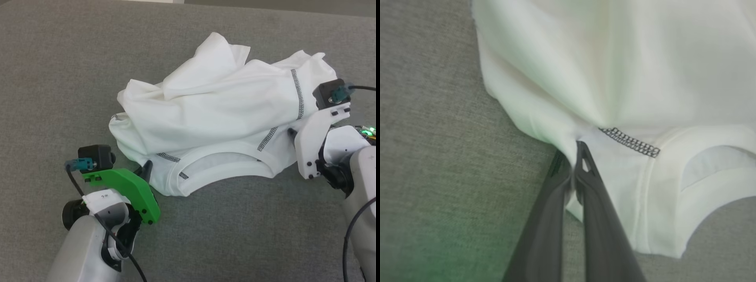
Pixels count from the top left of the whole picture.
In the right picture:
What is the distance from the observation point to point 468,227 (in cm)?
8.4

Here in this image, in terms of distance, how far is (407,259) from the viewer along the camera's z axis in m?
0.075

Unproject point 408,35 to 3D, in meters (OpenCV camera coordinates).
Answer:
(-0.076, -0.050, 0.086)

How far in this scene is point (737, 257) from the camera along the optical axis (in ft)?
0.470

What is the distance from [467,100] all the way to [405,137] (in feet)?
0.100

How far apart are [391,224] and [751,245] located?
237 millimetres

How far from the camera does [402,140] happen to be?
0.262 ft

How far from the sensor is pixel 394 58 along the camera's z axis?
83 mm

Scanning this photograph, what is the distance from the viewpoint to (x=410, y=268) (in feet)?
0.247

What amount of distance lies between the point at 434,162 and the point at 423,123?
1.8 centimetres

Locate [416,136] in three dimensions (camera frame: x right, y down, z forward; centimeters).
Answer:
(-6.7, -0.2, 8.2)

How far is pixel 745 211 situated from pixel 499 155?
0.190 meters

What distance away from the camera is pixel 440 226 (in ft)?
0.265

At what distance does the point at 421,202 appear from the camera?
0.080m

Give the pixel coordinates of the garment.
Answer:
(636,78)
